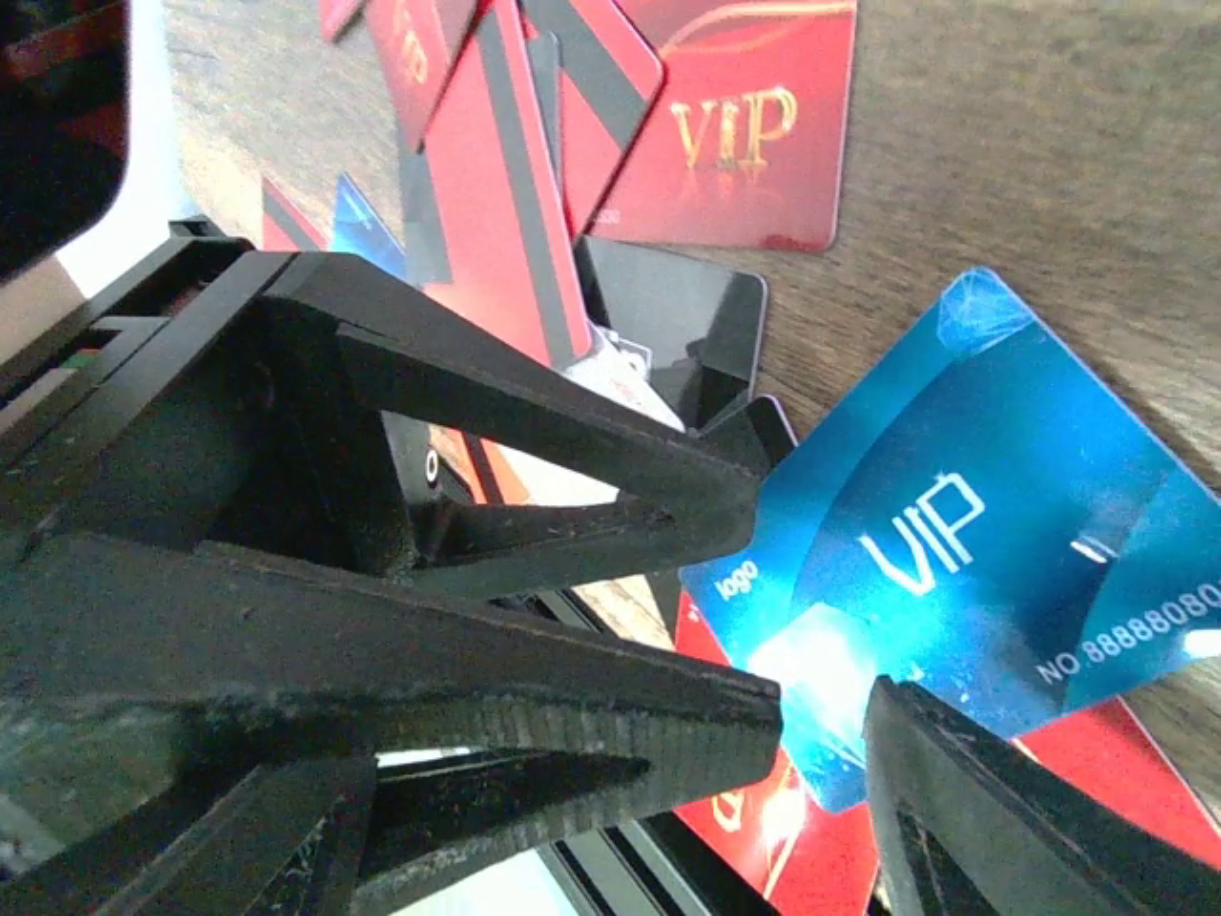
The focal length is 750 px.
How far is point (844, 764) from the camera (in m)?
0.131
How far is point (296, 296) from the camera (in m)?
0.106
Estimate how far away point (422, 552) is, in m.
0.135
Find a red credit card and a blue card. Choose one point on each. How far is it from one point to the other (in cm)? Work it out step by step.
Red credit card: pixel (735, 157), depth: about 12.8 cm
Blue card: pixel (981, 533), depth: about 10.4 cm
Gap in the image plane: about 7.0 cm
Depth gap = 12.8 - 10.4 = 2.4 cm
Straight-line distance = sqrt(gap in the image plane^2 + depth gap^2) = sqrt(7.0^2 + 2.4^2) = 7.4 cm
